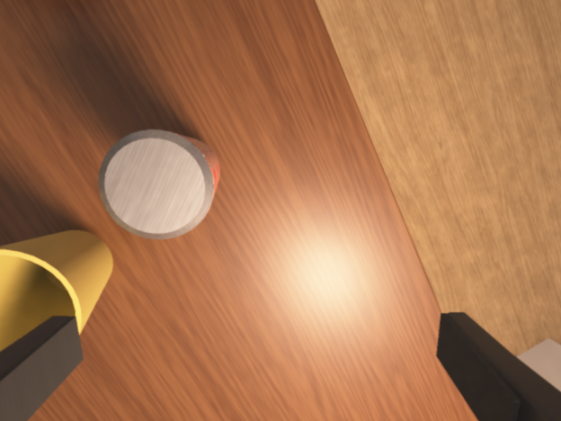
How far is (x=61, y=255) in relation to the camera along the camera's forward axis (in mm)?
222

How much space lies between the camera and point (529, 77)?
111.6 centimetres

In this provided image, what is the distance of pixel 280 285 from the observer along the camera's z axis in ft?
1.075

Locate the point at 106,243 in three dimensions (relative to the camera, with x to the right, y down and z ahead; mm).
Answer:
(-146, 28, 299)

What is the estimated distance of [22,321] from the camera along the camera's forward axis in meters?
0.248

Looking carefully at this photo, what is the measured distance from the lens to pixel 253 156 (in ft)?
0.998

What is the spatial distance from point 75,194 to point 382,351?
321 mm

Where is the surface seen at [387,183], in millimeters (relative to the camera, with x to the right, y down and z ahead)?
(101, -25, 326)

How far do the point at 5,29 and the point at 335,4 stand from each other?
92.8 centimetres

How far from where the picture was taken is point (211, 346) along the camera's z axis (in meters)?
0.328

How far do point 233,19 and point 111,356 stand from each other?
0.306 meters

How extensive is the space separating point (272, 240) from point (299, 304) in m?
0.069

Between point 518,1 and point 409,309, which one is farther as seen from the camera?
point 518,1

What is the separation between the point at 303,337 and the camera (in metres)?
0.341

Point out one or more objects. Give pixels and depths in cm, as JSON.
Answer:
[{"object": "can", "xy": [158, 183], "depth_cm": 16.7}, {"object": "cup", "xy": [31, 288], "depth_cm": 27.3}]

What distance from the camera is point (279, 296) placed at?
12.97 inches

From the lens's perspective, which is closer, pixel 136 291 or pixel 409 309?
pixel 136 291

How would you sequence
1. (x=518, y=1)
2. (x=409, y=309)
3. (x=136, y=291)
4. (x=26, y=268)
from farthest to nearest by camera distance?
(x=518, y=1) > (x=409, y=309) > (x=136, y=291) > (x=26, y=268)
